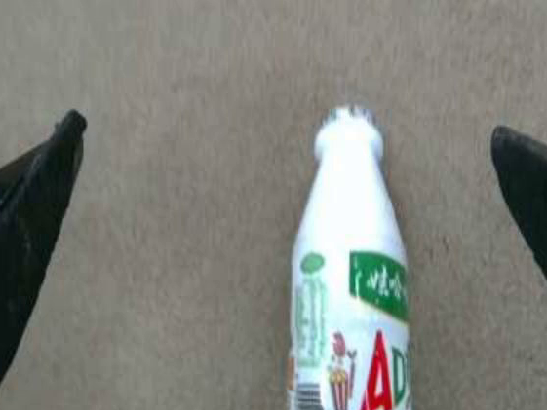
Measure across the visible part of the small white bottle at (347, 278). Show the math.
Real size ≈ 4.8 cm
Endpoints: (292, 280), (408, 277)
Size in the image = √((408 - 292)² + (280 - 277)²) = 116 px
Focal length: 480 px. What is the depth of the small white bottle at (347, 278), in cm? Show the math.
Distance = focal length · real size / size in the image = 480 · 4.8 / 116 = 19.9 cm
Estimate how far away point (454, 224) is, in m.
0.23
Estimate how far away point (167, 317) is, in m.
0.22
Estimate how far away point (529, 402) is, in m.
0.20
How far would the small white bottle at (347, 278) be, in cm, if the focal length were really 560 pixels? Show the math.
Distance = focal length · real size / size in the image = 560 · 4.8 / 116 = 23.2 cm
